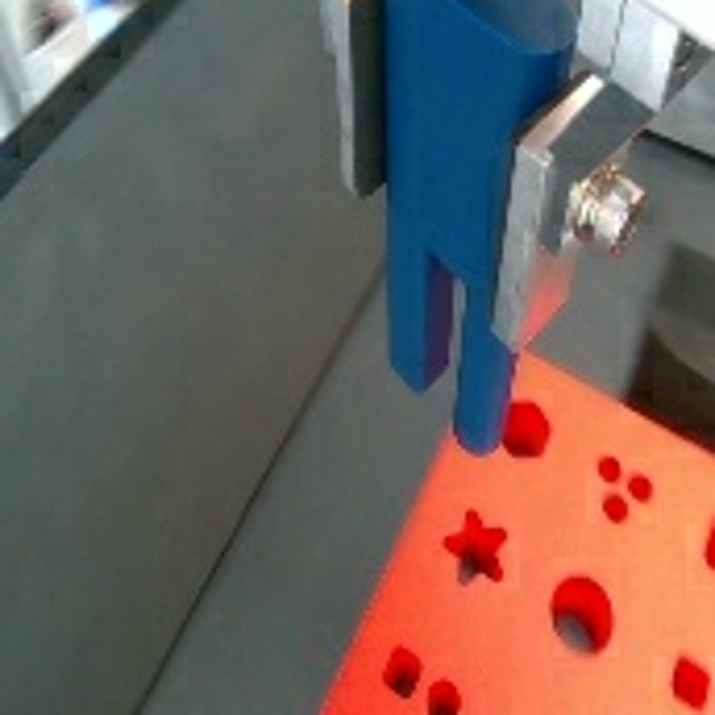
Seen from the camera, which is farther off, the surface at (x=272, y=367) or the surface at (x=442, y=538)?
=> surface at (x=272, y=367)
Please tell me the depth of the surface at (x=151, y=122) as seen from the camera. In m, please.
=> 0.434
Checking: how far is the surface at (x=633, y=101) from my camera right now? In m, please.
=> 0.100
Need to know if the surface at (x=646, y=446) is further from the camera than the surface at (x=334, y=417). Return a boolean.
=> False
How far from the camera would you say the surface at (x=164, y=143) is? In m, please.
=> 0.439
